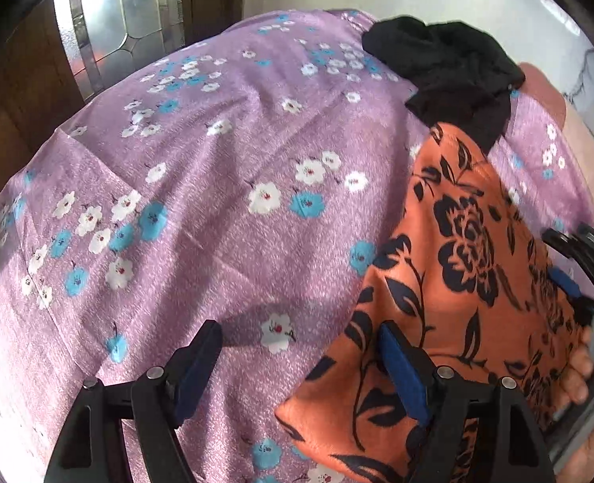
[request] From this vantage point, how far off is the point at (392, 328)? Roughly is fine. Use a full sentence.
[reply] The range from the camera to the point at (392, 328) is 0.10 m.
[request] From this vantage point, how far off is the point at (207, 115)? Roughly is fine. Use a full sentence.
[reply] The range from the camera to the point at (207, 115) is 0.19 m.
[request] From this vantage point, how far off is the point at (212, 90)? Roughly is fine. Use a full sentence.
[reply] The range from the camera to the point at (212, 90) is 0.21 m.
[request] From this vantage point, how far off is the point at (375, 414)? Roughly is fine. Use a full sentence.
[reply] The range from the camera to the point at (375, 414) is 0.09 m.
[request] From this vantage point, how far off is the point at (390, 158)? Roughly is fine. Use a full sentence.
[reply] The range from the camera to the point at (390, 158) is 0.19 m.
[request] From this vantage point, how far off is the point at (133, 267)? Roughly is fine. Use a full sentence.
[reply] The range from the camera to the point at (133, 267) is 0.12 m.
